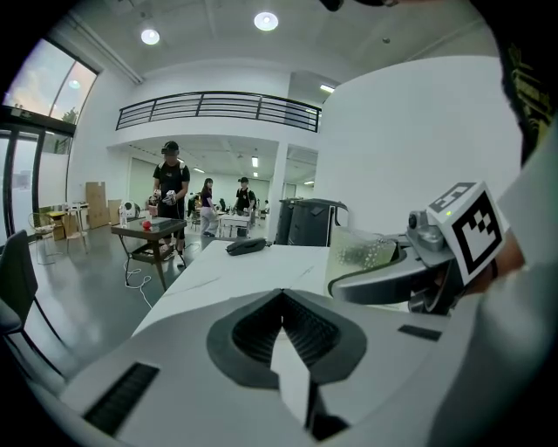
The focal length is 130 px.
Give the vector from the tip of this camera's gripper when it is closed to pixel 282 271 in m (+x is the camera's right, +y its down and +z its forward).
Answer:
(0.004, 0.117, 0.353)

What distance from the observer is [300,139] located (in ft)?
8.740

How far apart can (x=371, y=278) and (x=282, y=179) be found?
9.625 feet

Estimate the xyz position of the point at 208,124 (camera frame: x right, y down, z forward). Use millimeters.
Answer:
(-1630, -2305, 2392)

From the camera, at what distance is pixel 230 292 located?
0.314 meters

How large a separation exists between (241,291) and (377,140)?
6.589ft

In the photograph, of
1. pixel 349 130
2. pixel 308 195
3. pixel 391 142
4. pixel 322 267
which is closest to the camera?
pixel 322 267

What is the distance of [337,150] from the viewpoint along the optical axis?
2.042 meters

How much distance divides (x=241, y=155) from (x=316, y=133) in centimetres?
256.6

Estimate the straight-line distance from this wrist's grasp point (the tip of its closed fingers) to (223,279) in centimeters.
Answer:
32.9

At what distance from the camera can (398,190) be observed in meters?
1.038

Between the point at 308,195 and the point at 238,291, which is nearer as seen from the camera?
the point at 238,291

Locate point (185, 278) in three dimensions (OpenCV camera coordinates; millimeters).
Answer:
(-283, 162, 331)

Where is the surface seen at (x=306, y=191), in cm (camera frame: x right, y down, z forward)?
(104.5, -127.3, 498.4)

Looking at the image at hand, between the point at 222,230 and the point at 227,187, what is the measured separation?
2.954 metres

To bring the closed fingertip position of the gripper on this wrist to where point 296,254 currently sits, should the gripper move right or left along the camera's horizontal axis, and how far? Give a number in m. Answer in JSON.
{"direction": "right", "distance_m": 0.072}

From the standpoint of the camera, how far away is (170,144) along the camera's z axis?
45.24 inches

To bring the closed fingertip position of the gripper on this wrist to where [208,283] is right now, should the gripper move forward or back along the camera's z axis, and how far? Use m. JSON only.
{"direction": "forward", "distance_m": 0.223}

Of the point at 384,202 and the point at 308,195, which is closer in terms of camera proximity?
the point at 384,202

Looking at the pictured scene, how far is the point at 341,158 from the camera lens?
1949 millimetres

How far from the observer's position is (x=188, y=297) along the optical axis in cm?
26.2

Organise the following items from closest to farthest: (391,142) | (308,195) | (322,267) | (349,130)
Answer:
(322,267)
(391,142)
(349,130)
(308,195)

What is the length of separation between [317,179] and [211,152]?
369.3cm

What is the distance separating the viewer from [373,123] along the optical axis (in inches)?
49.41

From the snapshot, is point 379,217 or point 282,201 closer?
point 379,217

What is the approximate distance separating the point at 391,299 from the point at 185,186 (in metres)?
2.000

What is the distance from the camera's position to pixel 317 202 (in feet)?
4.688
